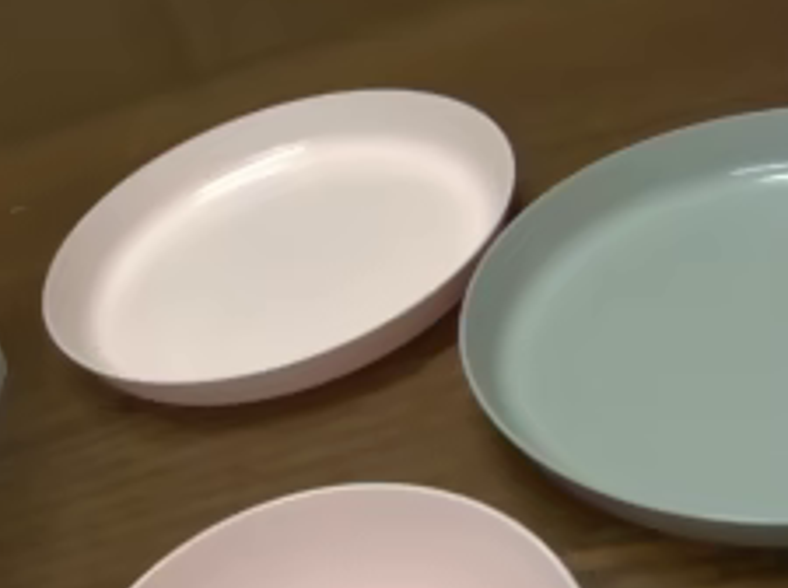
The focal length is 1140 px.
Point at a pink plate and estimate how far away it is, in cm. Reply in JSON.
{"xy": [264, 264], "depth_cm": 45.2}
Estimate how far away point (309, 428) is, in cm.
37.2
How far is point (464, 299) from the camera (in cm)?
36.6
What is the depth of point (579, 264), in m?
0.39
